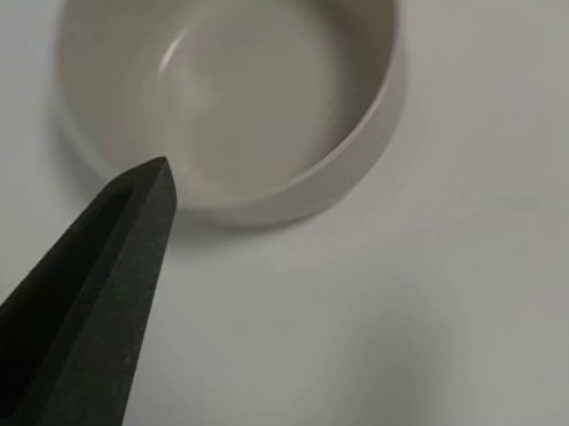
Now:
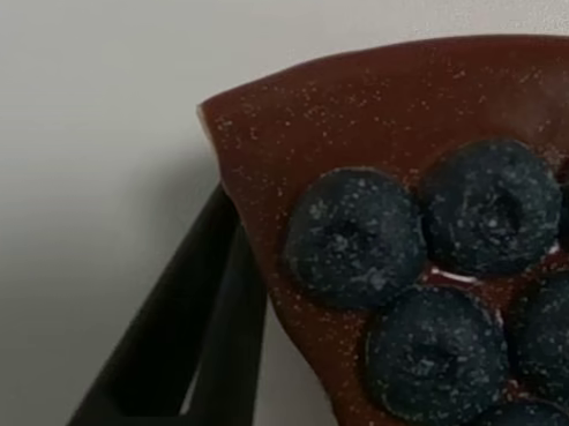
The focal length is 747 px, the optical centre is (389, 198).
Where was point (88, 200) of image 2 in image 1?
out of view
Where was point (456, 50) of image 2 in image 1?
out of view
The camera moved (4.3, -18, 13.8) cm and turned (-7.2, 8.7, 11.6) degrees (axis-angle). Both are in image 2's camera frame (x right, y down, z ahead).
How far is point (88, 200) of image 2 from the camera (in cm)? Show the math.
Match in image 1: out of view, so can't triangulate
Estimated depth ≈ 15.7 cm
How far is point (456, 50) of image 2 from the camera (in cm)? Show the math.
Match in image 1: out of view, so can't triangulate
Estimated depth ≈ 8.7 cm
